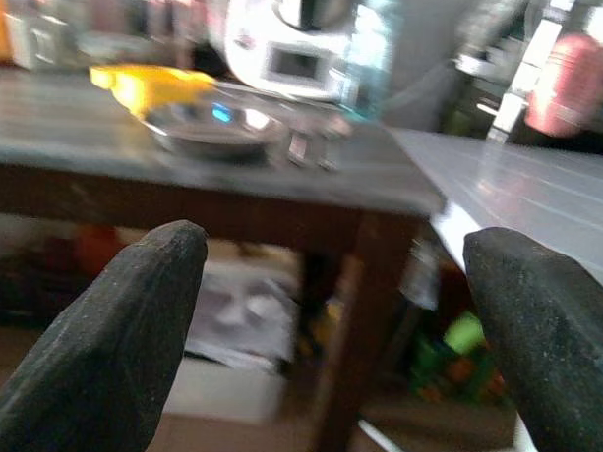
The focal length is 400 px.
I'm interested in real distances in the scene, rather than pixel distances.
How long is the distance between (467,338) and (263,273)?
48.5 centimetres

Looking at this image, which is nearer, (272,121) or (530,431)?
(530,431)

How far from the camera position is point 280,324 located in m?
0.851

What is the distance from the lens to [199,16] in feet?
2.897

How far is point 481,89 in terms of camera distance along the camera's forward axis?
0.784 m

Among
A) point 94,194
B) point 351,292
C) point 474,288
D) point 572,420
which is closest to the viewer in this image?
point 572,420

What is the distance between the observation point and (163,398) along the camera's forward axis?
76mm

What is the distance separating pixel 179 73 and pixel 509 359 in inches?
22.07

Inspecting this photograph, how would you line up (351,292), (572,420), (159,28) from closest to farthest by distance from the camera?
(572,420) < (351,292) < (159,28)

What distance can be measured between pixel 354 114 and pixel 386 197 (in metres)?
0.347

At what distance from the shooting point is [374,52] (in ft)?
2.143

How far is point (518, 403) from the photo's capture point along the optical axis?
0.258ft

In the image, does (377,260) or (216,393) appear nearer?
(377,260)

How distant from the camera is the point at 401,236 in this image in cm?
44.0

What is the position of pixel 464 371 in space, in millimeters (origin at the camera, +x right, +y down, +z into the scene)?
(382, 341, 937)

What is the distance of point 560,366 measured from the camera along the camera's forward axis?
6.7cm

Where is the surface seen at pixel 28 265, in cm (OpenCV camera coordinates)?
(-69.8, 10.1, 100.3)

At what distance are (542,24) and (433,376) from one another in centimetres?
75.0

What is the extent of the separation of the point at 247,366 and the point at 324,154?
514 millimetres

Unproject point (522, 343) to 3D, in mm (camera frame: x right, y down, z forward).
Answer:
(42, 22, 76)

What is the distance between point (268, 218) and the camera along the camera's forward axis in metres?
0.427

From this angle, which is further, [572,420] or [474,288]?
[474,288]

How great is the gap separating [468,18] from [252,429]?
1.022 metres
